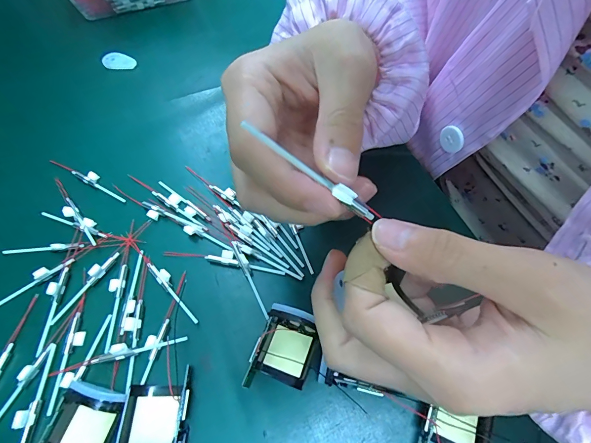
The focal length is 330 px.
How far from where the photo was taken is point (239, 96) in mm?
129

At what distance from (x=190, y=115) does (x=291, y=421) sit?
27.8 centimetres

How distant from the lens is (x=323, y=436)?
0.189 m

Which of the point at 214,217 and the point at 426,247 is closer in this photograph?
the point at 426,247

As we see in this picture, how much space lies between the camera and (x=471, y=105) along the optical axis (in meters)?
0.214

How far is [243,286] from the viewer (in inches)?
9.15

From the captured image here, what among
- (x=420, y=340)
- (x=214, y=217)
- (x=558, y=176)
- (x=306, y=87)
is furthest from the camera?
(x=214, y=217)

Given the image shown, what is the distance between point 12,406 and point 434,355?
0.245 metres

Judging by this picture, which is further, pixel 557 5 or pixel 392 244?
pixel 557 5

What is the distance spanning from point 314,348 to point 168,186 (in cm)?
17.6

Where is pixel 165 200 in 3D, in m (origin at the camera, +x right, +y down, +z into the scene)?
(-0.106, -0.017, 0.264)

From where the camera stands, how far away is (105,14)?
0.396 m

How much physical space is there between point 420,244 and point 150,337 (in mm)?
183

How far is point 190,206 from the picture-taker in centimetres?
26.0

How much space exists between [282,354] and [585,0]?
23.9 cm

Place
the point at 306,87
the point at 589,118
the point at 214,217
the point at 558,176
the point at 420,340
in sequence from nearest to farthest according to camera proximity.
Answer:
the point at 420,340, the point at 306,87, the point at 589,118, the point at 558,176, the point at 214,217

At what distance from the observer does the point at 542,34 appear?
15.7 cm

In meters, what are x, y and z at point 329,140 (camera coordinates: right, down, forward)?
(0.013, -0.030, 0.122)

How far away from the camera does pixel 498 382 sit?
3.77 inches

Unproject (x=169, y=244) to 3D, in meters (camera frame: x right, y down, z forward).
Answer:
(-0.097, 0.018, 0.251)

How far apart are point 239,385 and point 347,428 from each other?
0.226ft

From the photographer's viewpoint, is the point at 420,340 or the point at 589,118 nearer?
the point at 420,340

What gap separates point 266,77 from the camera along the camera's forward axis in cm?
13.2
